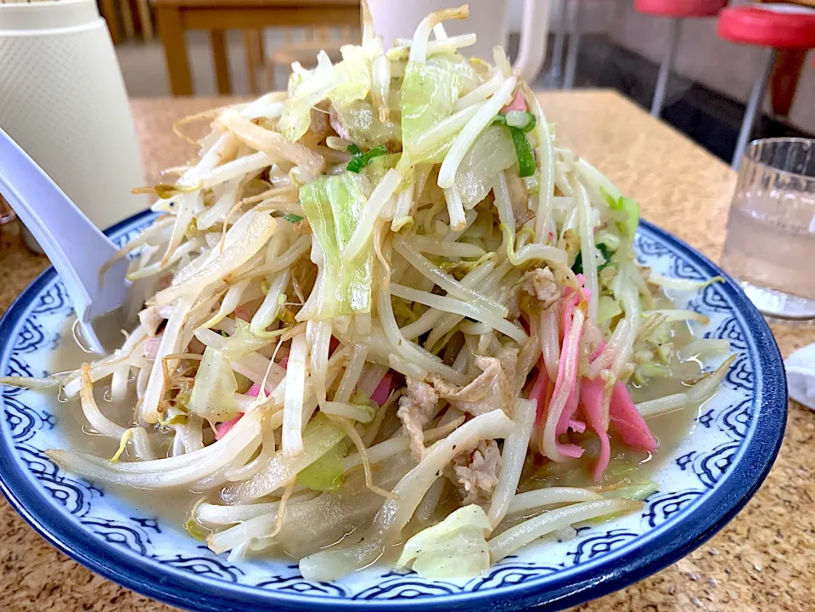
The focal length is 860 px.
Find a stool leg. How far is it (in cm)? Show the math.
Pixel: (753, 109)
Edges: (733, 168), (773, 49)
Span in pixels = √((773 − 733)² + (168 − 49)²) = 126 px
Real span ≈ 30.0 cm
Depth = focal length × real span / span in pixels = 860 × 30.0 / 126 = 204.8 cm
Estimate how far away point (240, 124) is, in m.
0.758
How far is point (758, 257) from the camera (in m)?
0.926
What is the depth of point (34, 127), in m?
0.925
